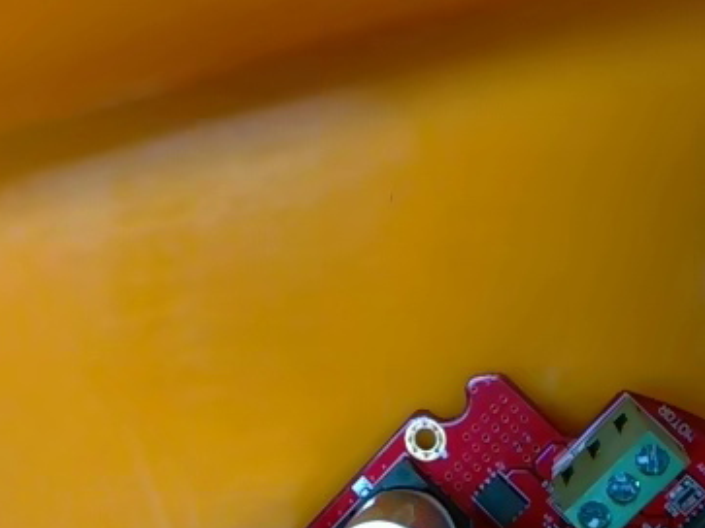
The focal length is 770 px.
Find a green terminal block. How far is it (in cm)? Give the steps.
Position in the image: (626, 461)
Edges: (567, 518), (660, 426)
Apparent size = √((660 - 567)² + (518 - 426)²) = 131 px
Physical size ≈ 1.9 cm
Depth = focal length × physical size / apparent size = 770 × 1.9 / 131 = 11.2 cm
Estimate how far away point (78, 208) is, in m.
0.111
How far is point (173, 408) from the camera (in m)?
0.115
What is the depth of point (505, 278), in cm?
10.9
